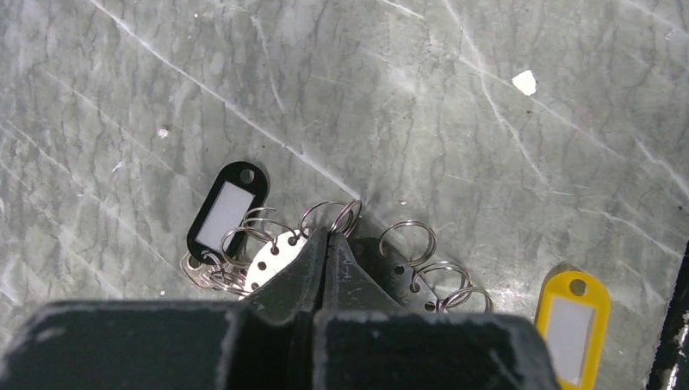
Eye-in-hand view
The estimated depth of the surface at (549, 177) from the camera is 147 millimetres.
The estimated depth of the surface at (390, 186) from the camera is 157 millimetres.
The estimated depth of the surface at (614, 72) from the camera is 144 millimetres.
The estimated depth of the surface at (372, 37) from the camera is 159 millimetres.
The estimated depth of the surface at (685, 367) from the camera is 139 millimetres.
The estimated depth of the surface at (542, 57) from the camera is 148 millimetres.
The distance between the lens and the surface at (419, 135) is 155 millimetres.
Going straight from the surface at (685, 367) to the surface at (542, 57) covers 131 millimetres.
